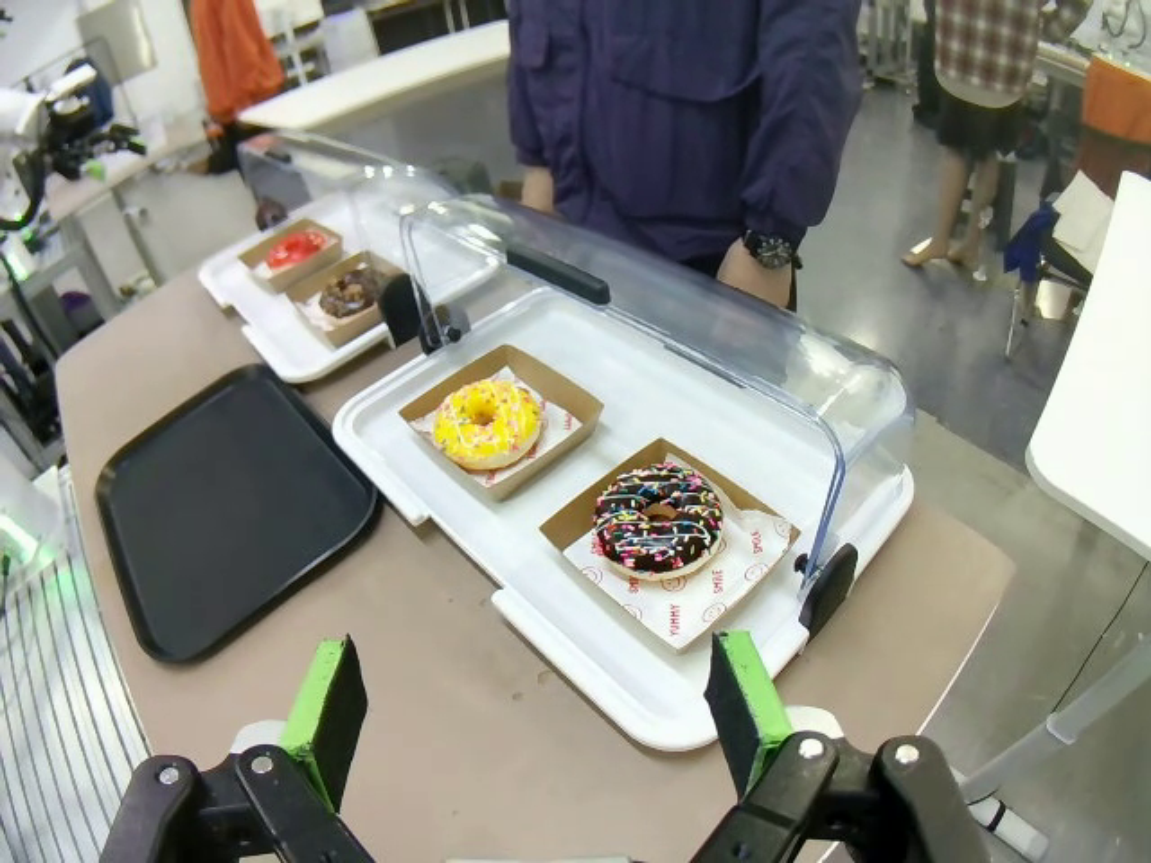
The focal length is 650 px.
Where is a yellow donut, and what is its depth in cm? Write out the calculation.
Position in the image: (490, 421)
Opposite edges: (434, 425), (540, 425)
Apparent span = 540 - 434 = 106 px
Actual span ≈ 9.4 cm
Depth = focal length · actual span / apparent span = 650 · 9.4 / 106 = 57.6 cm
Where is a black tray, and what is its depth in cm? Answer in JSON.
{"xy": [234, 498], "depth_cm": 57.4}
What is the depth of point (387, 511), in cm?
54.4
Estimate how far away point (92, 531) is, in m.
0.561
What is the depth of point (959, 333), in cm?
201.0
